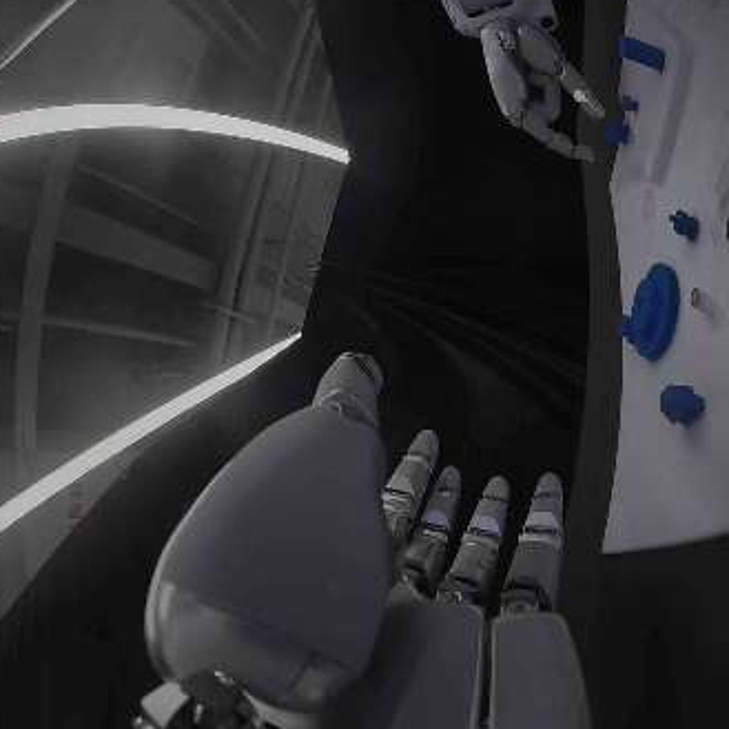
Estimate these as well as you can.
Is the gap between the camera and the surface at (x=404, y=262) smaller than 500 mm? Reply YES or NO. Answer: NO
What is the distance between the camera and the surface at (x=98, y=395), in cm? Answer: 169.5
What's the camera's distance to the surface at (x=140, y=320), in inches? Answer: 73.9
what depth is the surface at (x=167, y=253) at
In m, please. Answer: 1.796
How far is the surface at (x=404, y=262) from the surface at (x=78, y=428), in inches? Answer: 93.7
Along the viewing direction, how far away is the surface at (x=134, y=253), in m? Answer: 1.571
